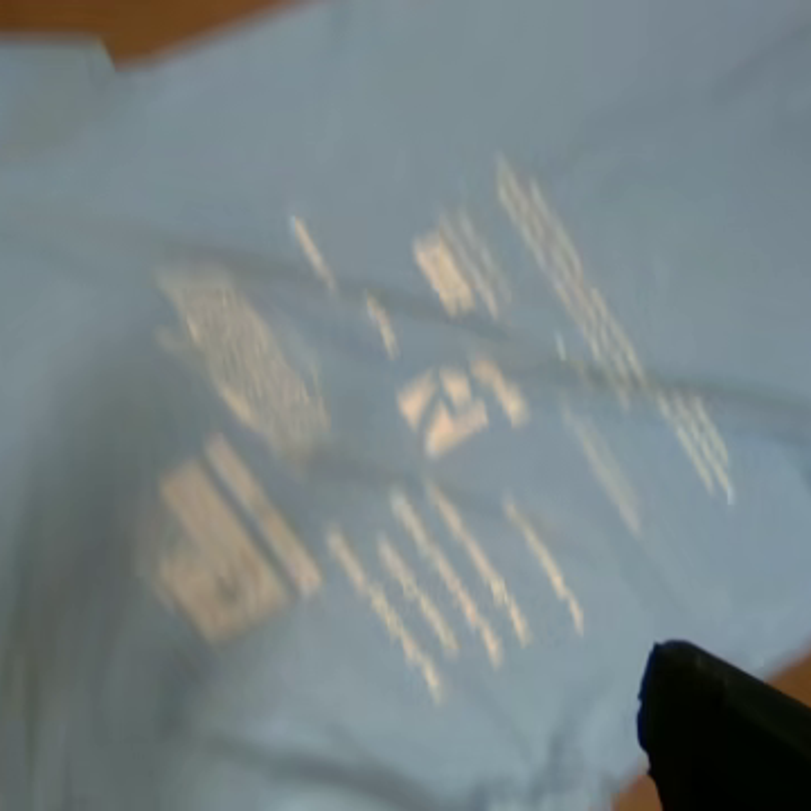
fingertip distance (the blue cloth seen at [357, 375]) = 32 centimeters.
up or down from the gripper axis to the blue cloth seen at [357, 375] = Down.
